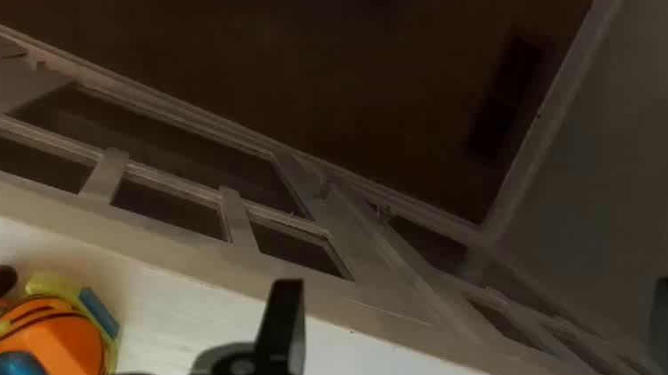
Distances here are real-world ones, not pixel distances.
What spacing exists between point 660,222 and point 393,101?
0.655m

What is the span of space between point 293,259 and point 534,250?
3.223 feet

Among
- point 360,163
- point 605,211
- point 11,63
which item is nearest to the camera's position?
point 11,63

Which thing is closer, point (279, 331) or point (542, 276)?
point (279, 331)

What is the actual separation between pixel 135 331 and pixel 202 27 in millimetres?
1115

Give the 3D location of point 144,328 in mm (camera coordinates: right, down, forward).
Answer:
(-116, 87, 398)

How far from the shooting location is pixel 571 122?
155.6 centimetres

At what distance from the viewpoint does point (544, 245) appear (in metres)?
1.457

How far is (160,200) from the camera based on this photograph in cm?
64.8

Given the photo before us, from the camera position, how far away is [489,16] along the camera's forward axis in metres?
1.544

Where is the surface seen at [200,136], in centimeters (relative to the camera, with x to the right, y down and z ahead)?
(-24.8, -9.4, 122.0)

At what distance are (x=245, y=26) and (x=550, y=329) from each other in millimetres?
929

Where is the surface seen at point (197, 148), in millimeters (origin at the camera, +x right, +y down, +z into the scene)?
(-227, -64, 1097)

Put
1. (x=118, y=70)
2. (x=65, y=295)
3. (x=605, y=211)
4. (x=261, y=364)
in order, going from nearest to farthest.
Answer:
(x=261, y=364), (x=65, y=295), (x=605, y=211), (x=118, y=70)

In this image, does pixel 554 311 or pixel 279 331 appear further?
pixel 554 311

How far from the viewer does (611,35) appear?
5.039 ft

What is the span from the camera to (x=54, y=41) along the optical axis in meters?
1.360

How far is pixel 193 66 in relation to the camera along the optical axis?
1.429 metres

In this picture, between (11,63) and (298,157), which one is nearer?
(11,63)

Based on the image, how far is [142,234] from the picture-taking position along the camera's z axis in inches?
16.82

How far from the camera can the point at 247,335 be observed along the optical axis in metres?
0.414

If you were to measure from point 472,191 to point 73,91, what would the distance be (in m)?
0.971

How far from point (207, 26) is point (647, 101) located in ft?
3.067
